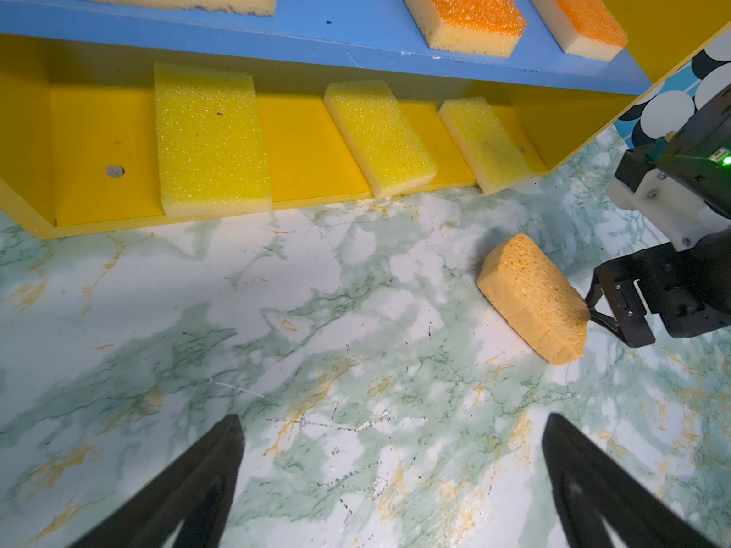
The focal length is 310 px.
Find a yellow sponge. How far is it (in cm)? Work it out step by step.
Pixel: (386, 145)
Edges: (351, 82), (410, 189)
Span in pixels = sqrt((410 - 351)^2 + (189 - 82)^2) = 122 px
Physical span ≈ 11.9 cm
Depth = focal length * physical span / span in pixels = 310 * 11.9 / 122 = 30.2 cm
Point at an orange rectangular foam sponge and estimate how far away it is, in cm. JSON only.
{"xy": [462, 25], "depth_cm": 17.5}
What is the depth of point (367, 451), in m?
0.22
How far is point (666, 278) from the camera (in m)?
0.24
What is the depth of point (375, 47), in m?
0.16
